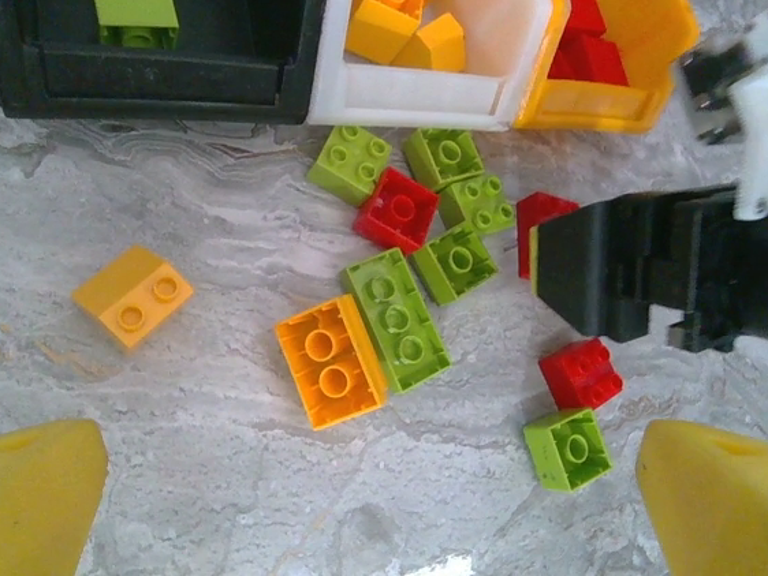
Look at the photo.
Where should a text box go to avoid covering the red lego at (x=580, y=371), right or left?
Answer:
left
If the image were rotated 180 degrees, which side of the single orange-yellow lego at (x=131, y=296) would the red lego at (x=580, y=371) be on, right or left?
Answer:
left
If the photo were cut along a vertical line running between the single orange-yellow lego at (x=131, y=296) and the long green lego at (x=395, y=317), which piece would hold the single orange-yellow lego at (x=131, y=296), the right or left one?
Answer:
left
